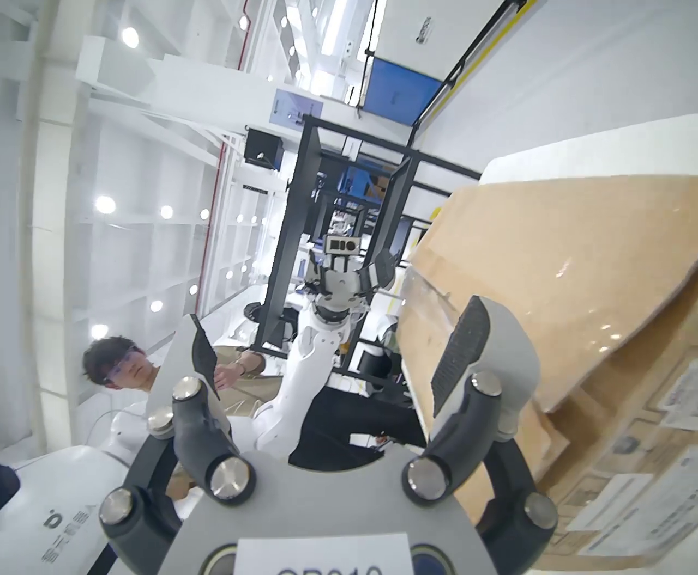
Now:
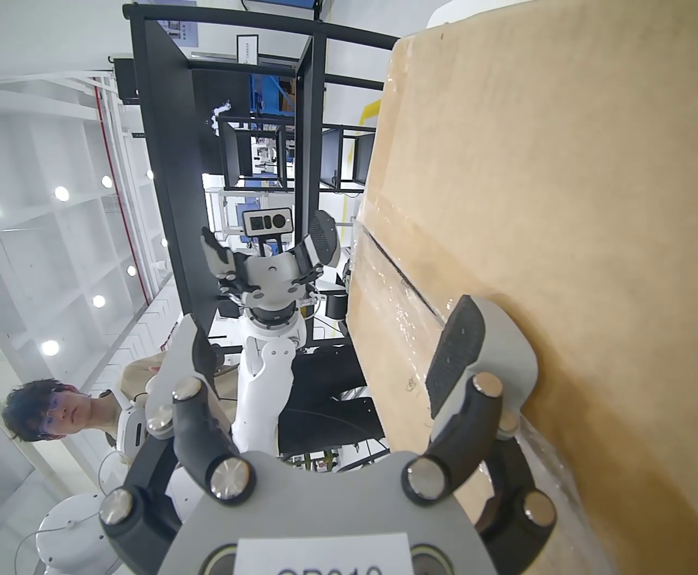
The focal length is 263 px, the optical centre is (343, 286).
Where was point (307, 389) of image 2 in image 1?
[326, 420]
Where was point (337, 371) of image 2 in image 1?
[356, 413]
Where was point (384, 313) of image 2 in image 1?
[424, 302]
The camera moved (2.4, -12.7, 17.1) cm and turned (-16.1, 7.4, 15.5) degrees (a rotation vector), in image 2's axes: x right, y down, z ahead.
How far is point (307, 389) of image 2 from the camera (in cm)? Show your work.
In image 1: (326, 420)
Lens distortion: small
Corrected for the turn = (326, 420) rotated by (16.1, -7.4, -15.5) degrees = (319, 342)
Disparity in y = 342 - 389 = -47 px
Pixels from centre = 342 - 286 = 56 px
Depth = (focal length * move down - pixels from centre * move ahead) / disparity = (263 * (-12.7) - 56 * 17.1) / (-47) = (-3340.1 - 957.6) / (-47) = -4297.7 / (-47) = 91.4 cm
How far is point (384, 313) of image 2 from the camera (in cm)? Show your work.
In image 1: (424, 302)
Lens distortion: small
Corrected for the turn = (424, 302) rotated by (16.1, -7.4, -15.5) degrees = (382, 211)
Disparity in y = 211 - 313 = -102 px
Pixels from centre = 211 - 286 = -75 px
Depth = (focal length * move down - pixels from centre * move ahead) / disparity = (263 * (-12.7) - (-75) * 17.1) / (-102) = (-3340.1 - (-1282.5)) / (-102) = -2057.6 / (-102) = 20.2 cm
